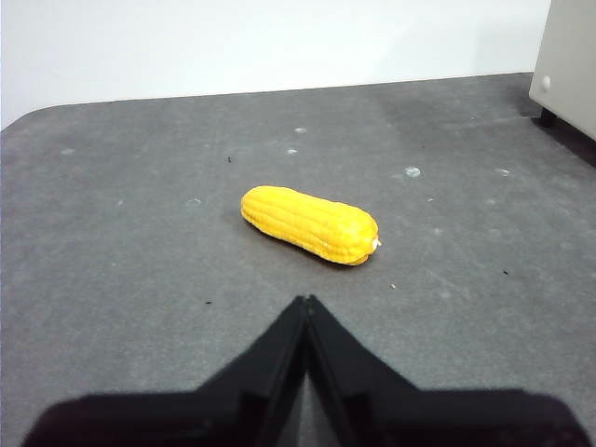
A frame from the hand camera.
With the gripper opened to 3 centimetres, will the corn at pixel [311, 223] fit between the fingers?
no
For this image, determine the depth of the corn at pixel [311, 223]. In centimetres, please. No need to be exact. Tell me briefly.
Roughly 32 centimetres.
